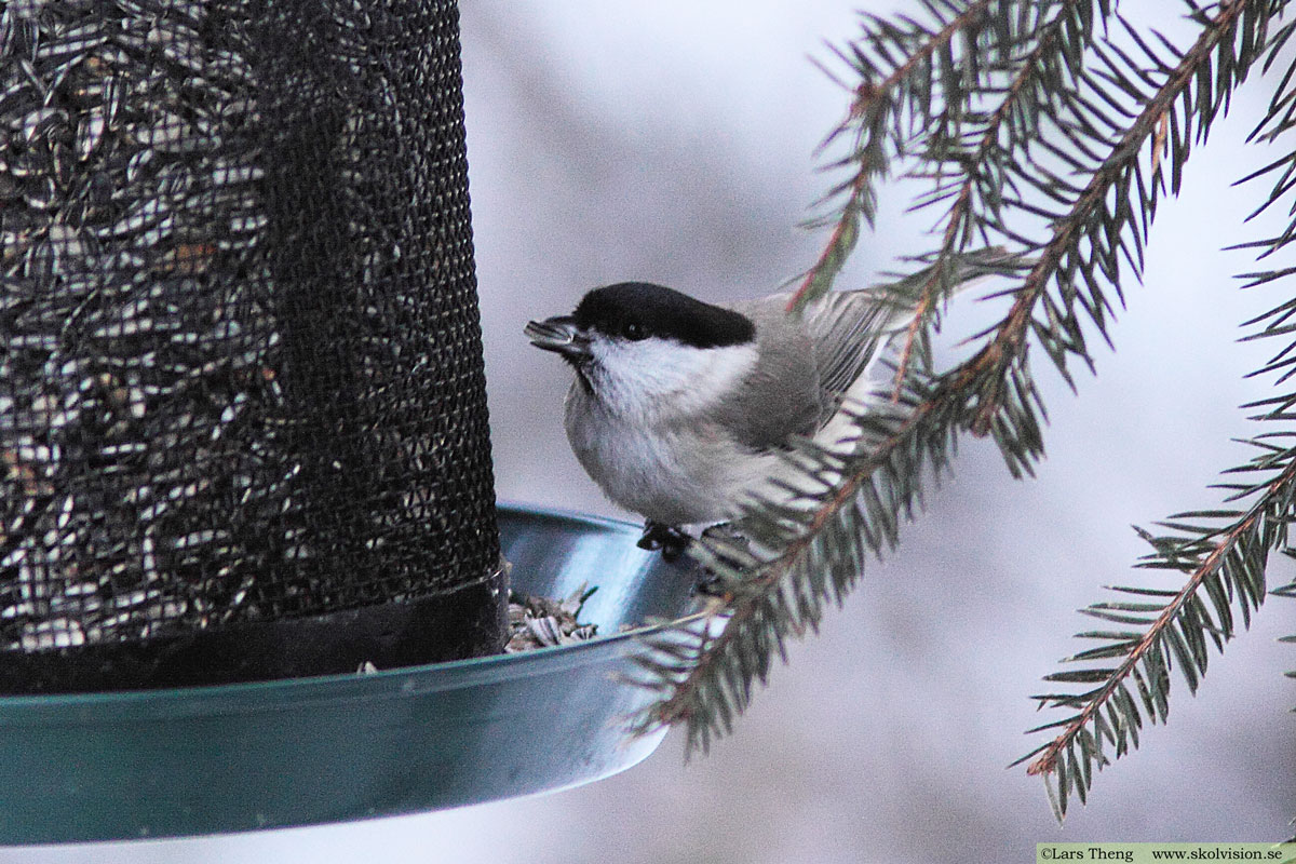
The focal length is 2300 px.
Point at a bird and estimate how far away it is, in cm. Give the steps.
Location: (711, 390)
Edges: (566, 433), (963, 281)
Span in the image = √((963 - 566)² + (433 - 281)²) = 425 px
Actual span ≈ 7.8 cm
Depth = focal length · actual span / span in the image = 2300 · 7.8 / 425 = 42.2 cm
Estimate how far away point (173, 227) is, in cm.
30.0
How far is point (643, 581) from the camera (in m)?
0.35
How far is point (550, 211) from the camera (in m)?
0.55
